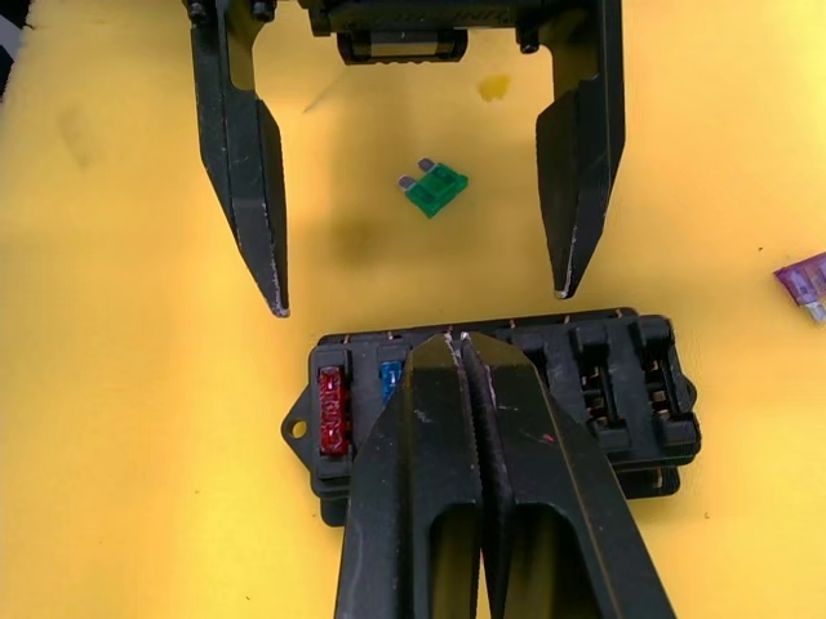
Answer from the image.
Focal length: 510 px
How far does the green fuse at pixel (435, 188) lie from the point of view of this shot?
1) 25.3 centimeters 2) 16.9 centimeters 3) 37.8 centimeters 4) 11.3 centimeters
2

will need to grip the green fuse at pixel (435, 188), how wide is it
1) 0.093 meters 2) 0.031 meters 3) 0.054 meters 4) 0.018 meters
4

